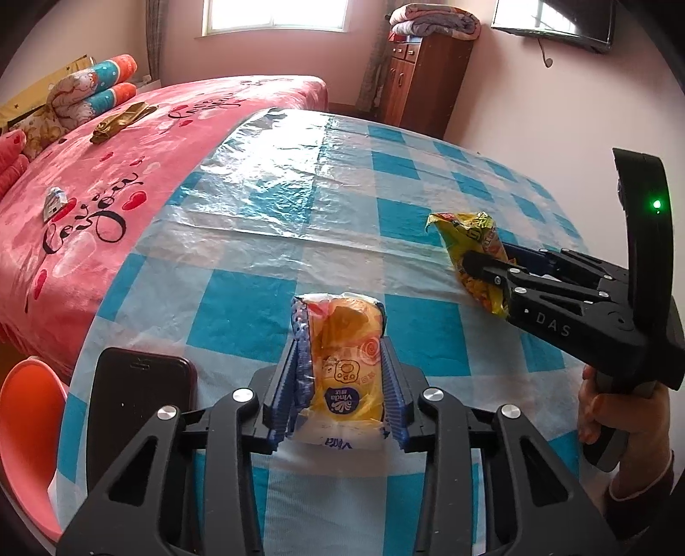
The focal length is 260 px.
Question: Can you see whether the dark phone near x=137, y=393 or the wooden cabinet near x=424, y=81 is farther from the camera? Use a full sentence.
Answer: Of the two, the dark phone near x=137, y=393 and the wooden cabinet near x=424, y=81, the farther is the wooden cabinet.

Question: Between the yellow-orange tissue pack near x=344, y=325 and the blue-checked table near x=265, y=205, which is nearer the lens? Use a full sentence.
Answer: Between the blue-checked table near x=265, y=205 and the yellow-orange tissue pack near x=344, y=325, the lens is nearest to the yellow-orange tissue pack.

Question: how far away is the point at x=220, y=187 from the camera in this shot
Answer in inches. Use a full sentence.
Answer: The picture puts the point at x=220, y=187 at a depth of 8.4 inches.

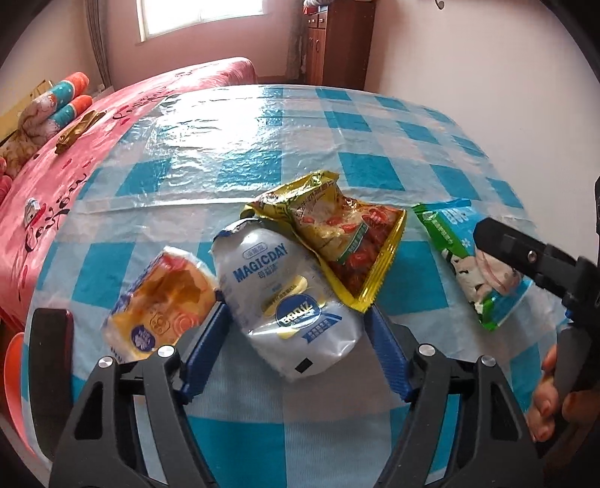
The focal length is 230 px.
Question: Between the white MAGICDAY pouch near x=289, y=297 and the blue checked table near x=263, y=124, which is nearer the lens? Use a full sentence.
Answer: Between the blue checked table near x=263, y=124 and the white MAGICDAY pouch near x=289, y=297, the lens is nearest to the white MAGICDAY pouch.

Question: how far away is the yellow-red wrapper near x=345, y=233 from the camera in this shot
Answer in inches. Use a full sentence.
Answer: The picture puts the yellow-red wrapper near x=345, y=233 at a depth of 5.0 inches.

